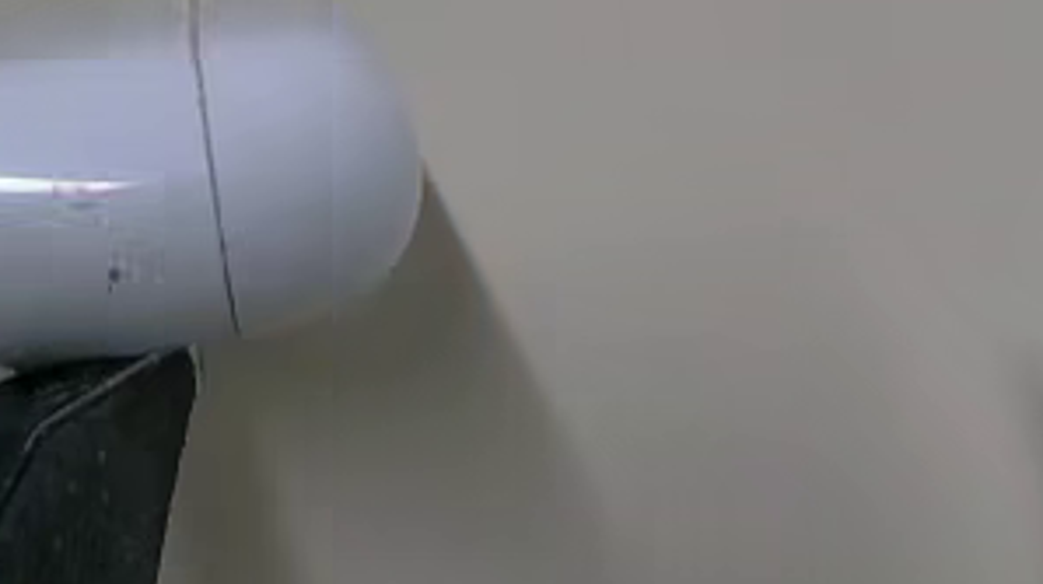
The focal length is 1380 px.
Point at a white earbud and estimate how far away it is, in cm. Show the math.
Position in the image: (201, 183)
Opposite edges: (42, 57), (121, 354)
Size in pixels = sqrt((121 - 42)**2 + (354 - 57)**2) = 307 px
True size ~ 2.0 cm
Distance = focal length * true size / size in pixels = 1380 * 2.0 / 307 = 9.0 cm
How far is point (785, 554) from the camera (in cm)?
11.7
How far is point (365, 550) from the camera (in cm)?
11.2
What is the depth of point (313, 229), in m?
0.09
